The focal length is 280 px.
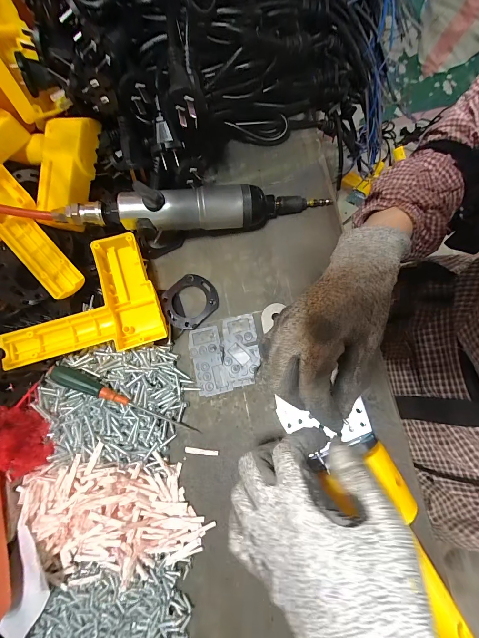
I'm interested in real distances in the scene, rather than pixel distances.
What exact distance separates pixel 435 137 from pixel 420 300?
207 millimetres

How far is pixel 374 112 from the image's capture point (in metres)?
0.349

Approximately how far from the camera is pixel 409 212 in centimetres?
24.0

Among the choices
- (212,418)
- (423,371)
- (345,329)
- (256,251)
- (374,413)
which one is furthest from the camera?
(423,371)

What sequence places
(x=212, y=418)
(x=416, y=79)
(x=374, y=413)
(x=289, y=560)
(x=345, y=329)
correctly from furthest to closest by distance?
1. (x=416, y=79)
2. (x=212, y=418)
3. (x=374, y=413)
4. (x=345, y=329)
5. (x=289, y=560)

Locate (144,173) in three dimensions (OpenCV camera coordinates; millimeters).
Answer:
(-98, -152, 296)

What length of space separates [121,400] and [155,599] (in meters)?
0.171

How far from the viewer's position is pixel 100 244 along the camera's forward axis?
29.1 centimetres

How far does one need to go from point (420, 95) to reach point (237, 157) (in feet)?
3.986

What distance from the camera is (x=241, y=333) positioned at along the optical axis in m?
0.292

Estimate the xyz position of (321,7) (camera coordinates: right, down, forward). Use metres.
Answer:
(0.079, -0.302, 0.275)

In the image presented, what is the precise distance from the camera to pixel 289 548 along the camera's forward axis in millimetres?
157

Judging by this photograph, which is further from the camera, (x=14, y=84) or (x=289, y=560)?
(x=14, y=84)

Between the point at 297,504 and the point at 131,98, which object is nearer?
the point at 297,504

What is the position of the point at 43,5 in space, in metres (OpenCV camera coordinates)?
(-0.173, -0.277, 0.251)

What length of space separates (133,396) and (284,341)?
163 millimetres

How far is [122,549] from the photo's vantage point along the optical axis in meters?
0.246

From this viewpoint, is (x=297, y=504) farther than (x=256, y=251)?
No

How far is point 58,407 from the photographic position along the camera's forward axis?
0.890ft

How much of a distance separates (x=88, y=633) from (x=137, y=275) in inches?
12.73

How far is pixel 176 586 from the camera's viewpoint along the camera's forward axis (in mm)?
251

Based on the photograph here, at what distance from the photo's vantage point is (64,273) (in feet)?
0.945

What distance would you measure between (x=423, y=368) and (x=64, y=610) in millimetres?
451
